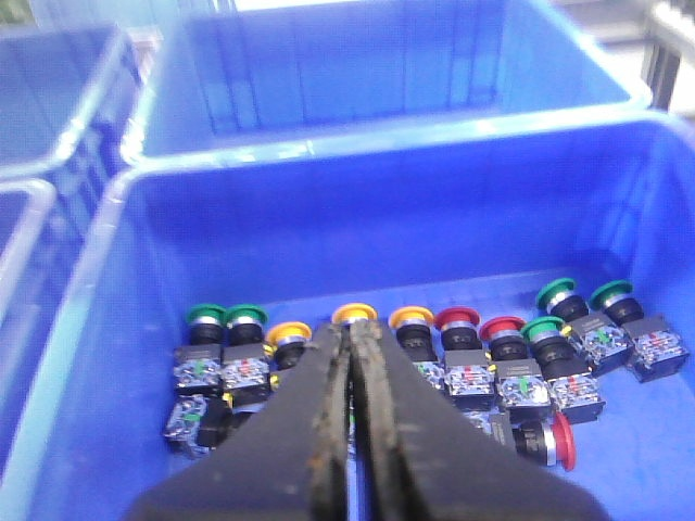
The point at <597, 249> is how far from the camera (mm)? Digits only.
488
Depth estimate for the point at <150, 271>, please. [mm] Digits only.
398
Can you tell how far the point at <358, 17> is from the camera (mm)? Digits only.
631
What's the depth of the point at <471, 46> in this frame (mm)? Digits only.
662
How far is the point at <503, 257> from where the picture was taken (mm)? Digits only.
482
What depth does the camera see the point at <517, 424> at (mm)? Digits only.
384
